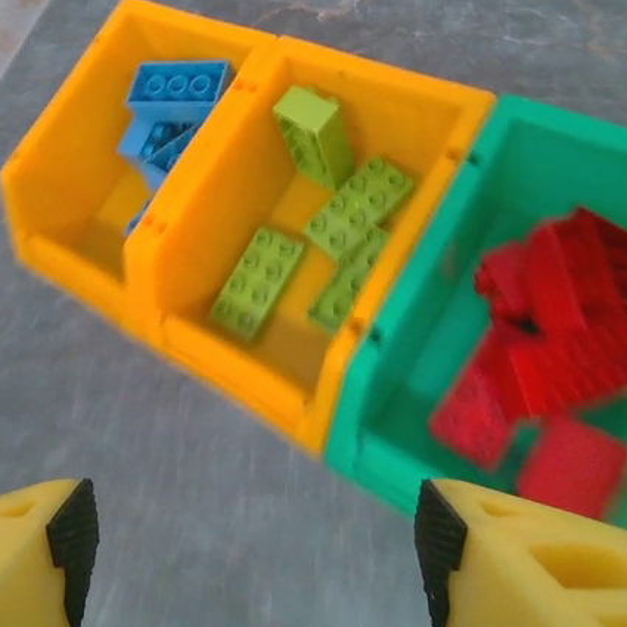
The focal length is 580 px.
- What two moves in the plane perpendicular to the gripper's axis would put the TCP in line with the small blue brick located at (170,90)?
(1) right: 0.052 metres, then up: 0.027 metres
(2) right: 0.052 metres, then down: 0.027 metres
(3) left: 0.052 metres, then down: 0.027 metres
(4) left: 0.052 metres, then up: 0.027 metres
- 4
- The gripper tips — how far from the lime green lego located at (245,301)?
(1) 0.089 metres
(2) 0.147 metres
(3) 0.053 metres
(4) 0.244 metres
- 4
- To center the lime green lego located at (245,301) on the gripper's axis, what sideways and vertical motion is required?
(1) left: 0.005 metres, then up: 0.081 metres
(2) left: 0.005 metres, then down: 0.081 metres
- 2
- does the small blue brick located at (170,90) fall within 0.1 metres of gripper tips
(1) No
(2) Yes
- 1
